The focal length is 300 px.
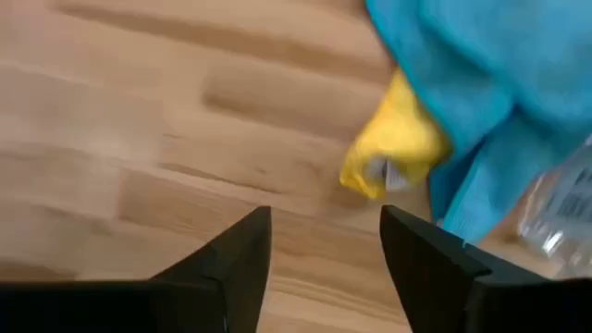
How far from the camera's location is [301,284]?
0.724 ft

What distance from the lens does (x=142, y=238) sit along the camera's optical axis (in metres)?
0.217

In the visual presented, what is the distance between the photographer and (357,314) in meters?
0.223

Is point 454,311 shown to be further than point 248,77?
No

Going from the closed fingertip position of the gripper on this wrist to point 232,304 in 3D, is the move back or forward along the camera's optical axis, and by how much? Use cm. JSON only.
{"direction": "back", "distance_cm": 4.5}

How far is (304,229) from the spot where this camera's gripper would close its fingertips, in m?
0.112

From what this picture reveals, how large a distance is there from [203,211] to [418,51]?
0.613 ft

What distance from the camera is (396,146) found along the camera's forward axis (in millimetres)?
193

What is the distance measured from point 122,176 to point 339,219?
0.524ft

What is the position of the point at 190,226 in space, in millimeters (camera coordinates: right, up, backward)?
(-80, -42, -217)

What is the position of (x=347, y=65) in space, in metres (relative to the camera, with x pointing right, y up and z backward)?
(0.033, 0.072, -0.210)

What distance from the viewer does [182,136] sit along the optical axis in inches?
8.37

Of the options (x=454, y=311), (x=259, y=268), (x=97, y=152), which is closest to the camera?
(x=454, y=311)

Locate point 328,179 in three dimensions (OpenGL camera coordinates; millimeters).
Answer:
(20, -8, -216)

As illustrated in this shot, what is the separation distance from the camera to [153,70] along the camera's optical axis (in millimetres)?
209

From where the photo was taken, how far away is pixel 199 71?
0.688ft

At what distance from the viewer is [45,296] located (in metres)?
0.034

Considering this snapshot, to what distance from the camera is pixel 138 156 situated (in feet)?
0.700

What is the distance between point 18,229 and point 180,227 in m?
0.118

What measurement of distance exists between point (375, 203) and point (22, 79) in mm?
265

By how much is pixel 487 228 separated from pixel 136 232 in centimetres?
24.4

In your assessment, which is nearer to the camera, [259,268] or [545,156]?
[259,268]

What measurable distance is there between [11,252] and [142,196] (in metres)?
0.105

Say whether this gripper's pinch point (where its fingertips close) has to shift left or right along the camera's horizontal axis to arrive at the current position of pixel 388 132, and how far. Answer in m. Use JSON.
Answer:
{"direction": "right", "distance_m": 0.048}

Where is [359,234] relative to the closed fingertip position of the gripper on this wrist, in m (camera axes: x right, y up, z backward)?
(0.032, -0.030, -0.109)

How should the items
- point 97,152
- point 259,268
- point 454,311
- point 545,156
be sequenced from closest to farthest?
point 454,311 < point 259,268 < point 545,156 < point 97,152
